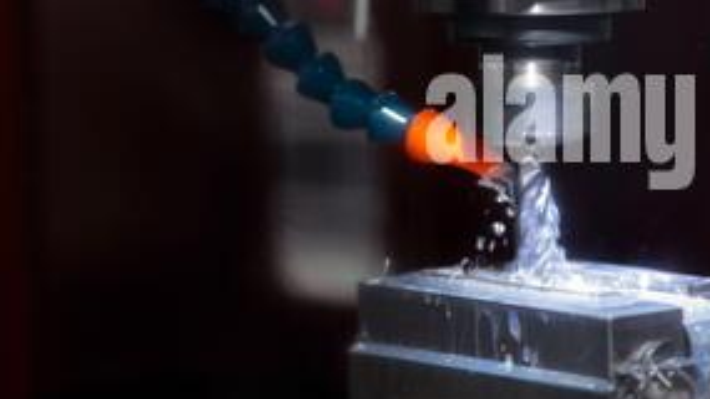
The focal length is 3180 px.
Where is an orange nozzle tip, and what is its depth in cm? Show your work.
Location: (447, 145)
Edges: (409, 125), (497, 173)
Apparent size = sqrt((497 - 409)^2 + (173 - 125)^2) = 100 px
True size ≈ 3.7 cm
Distance from the camera = focal length * true size / apparent size = 3180 * 3.7 / 100 = 117.7 cm
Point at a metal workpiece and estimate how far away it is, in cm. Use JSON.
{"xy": [566, 365], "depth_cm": 113.3}
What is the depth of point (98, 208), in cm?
131.8
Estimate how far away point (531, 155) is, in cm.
115.7
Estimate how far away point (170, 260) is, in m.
1.337
